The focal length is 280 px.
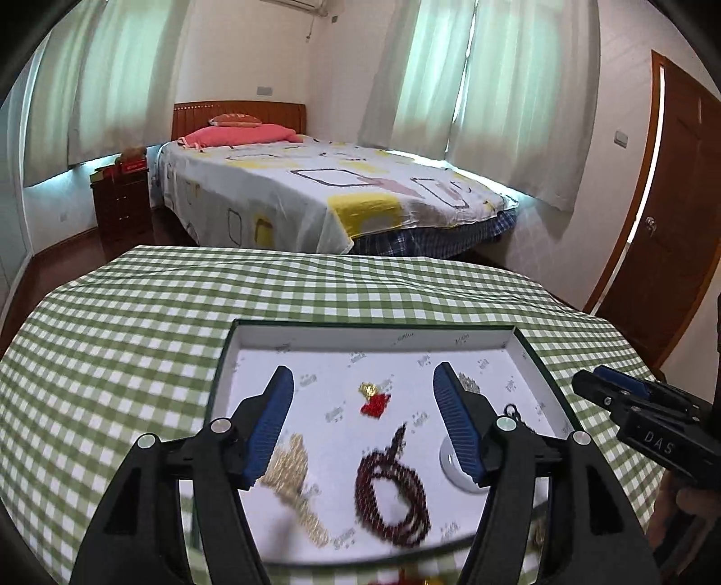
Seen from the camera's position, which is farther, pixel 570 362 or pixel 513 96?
pixel 513 96

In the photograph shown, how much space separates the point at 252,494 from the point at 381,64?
244.2cm

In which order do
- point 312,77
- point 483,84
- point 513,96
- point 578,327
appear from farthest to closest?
point 312,77 > point 483,84 > point 513,96 > point 578,327

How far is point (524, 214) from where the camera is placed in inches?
57.90

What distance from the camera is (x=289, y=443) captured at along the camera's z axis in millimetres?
193

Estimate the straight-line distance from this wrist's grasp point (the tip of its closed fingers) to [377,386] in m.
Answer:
0.136

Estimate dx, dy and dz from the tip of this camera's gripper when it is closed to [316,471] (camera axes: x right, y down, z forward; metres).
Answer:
(-0.036, 0.094, 0.048)

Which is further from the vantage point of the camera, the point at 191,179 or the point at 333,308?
the point at 191,179

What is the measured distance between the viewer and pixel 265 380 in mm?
240

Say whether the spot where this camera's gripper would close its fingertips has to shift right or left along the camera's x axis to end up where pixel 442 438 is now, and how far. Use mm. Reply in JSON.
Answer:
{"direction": "right", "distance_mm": 70}

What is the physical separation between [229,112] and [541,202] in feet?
8.279

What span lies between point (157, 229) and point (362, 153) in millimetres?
1578

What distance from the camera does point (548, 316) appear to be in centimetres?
42.1

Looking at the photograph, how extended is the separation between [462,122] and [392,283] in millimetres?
1626

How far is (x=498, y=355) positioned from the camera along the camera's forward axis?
319mm

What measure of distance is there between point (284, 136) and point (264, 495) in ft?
7.501

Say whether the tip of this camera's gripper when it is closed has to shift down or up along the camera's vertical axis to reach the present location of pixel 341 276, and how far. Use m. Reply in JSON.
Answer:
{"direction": "up", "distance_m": 0.072}

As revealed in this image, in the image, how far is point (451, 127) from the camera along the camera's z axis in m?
1.537

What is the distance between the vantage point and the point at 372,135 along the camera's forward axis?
6.203 ft

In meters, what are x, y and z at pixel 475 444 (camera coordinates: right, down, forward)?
(0.033, 0.043, 0.070)

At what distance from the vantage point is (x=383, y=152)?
1815mm

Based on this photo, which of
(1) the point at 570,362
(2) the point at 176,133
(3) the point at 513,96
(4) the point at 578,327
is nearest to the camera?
(1) the point at 570,362

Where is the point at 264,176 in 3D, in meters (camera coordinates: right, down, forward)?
(-0.254, -0.317, 0.622)

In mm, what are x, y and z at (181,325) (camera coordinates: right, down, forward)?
(-215, 29, 274)

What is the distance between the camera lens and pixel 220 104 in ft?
5.484

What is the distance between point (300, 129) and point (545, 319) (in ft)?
9.347

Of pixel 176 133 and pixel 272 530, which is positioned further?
pixel 176 133
